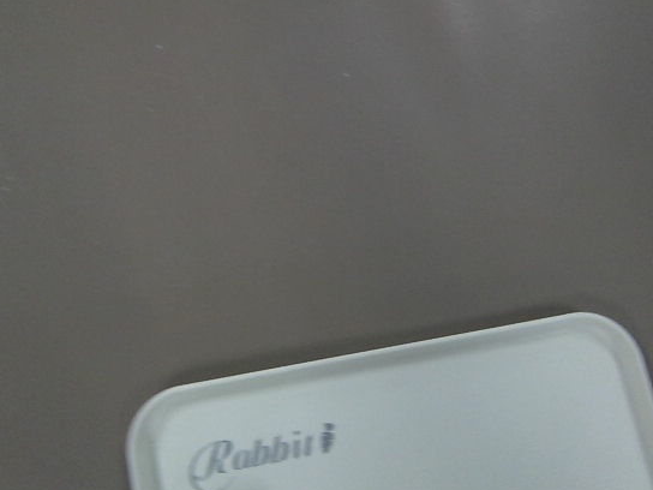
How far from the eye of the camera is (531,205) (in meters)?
0.359

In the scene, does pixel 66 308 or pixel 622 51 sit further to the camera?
pixel 622 51

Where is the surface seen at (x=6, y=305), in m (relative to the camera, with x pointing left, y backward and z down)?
(0.191, -0.334, 0.036)

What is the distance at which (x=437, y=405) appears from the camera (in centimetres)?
33.4

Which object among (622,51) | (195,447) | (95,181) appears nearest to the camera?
(195,447)

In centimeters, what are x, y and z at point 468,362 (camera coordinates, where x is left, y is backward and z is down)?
(-8.6, -33.9, 7.1)

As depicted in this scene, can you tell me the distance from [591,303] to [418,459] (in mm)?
145

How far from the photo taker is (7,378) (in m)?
0.327

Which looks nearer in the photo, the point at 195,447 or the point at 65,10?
the point at 195,447

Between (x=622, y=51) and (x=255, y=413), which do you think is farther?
(x=622, y=51)

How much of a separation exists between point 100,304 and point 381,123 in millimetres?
209

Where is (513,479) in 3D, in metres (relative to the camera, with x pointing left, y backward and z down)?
(-0.109, -0.328, 0.137)

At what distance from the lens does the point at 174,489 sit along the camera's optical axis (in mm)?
320

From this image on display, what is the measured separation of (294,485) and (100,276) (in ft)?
0.555

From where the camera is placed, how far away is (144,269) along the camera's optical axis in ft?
1.120

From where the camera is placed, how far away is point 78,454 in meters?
0.322

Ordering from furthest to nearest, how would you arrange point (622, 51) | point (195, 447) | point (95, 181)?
point (622, 51) > point (95, 181) > point (195, 447)

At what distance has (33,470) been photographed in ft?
1.048

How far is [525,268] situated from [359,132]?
0.136 m

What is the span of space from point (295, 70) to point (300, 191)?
0.083 m

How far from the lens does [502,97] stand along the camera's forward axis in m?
0.371

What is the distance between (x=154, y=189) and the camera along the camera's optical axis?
0.350 metres

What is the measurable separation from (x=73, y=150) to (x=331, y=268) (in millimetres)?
179
